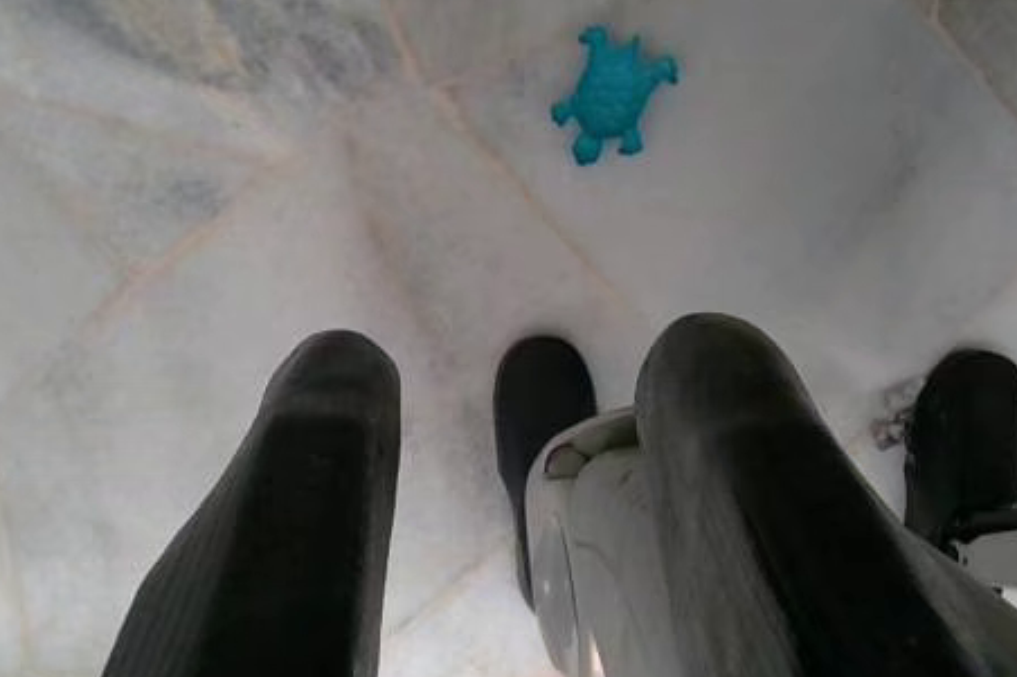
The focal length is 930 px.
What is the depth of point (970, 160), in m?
0.619
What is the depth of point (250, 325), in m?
0.641
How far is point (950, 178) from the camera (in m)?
0.620
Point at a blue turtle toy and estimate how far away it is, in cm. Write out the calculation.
Location: (608, 91)
Endpoints: (574, 160), (639, 39)
Size in pixels = sqrt((639 - 574)**2 + (160 - 39)**2) = 137 px
Actual size ~ 9.1 cm
Depth = focal length * actual size / size in pixels = 930 * 9.1 / 137 = 61.8 cm
